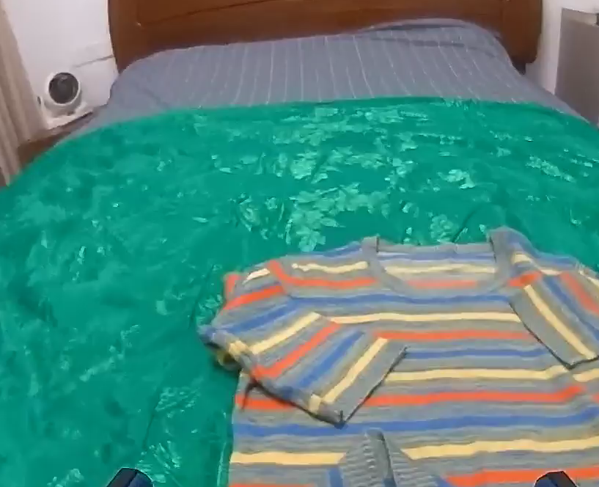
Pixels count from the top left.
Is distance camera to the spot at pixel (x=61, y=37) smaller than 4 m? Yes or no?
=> yes
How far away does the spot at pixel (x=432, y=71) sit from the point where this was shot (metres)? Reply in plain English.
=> Estimated at 1.36 m.
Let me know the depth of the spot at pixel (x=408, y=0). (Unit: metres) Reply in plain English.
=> Its depth is about 1.66 m.
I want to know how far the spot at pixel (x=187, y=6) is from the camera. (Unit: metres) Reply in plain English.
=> The camera is 1.78 m from the spot at pixel (x=187, y=6).
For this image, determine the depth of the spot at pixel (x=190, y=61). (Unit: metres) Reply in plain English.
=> I'd estimate 1.59 m.
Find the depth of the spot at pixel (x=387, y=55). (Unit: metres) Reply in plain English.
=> Estimated at 1.47 m.
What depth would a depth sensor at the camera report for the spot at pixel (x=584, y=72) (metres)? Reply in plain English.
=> Somewhere near 1.53 m.
